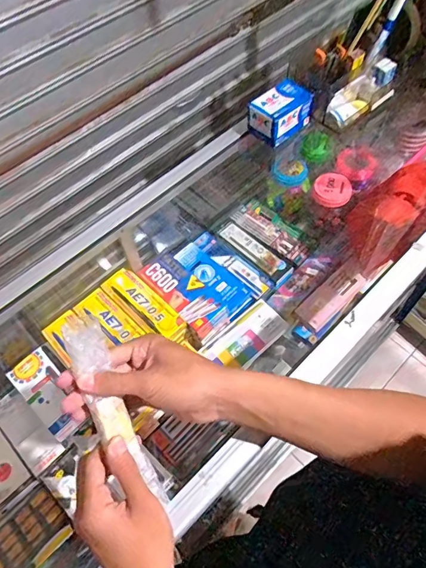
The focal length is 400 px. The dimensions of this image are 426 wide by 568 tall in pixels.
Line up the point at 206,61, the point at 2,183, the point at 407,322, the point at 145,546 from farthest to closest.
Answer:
the point at 407,322 > the point at 206,61 > the point at 2,183 > the point at 145,546

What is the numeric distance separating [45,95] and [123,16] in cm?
21.1

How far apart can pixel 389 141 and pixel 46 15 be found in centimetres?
63.2

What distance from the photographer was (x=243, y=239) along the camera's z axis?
0.788m

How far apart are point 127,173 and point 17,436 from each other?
2.221ft

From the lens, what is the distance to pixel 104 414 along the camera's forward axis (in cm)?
36.5

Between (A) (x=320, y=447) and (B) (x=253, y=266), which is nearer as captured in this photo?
(A) (x=320, y=447)

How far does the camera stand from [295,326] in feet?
2.357

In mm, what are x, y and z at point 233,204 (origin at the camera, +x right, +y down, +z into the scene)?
(43, -166, 840)

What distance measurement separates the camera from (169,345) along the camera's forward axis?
394 mm

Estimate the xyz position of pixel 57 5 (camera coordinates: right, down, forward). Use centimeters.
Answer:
(-26.1, -46.8, 67.8)

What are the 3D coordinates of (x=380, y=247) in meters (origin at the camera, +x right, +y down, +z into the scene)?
(0.304, -0.066, 0.734)

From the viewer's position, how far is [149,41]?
83.7cm

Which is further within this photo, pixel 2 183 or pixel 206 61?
pixel 206 61

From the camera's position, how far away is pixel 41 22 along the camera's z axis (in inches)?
26.88

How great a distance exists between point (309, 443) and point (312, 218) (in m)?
0.509

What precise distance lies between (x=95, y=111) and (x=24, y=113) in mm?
150

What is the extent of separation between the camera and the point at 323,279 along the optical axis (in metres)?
0.752

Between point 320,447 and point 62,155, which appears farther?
point 62,155

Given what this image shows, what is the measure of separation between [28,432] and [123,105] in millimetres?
691

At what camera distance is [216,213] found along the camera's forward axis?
0.832 metres

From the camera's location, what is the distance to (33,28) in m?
0.683

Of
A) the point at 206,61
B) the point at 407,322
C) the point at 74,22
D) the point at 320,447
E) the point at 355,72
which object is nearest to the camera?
the point at 320,447
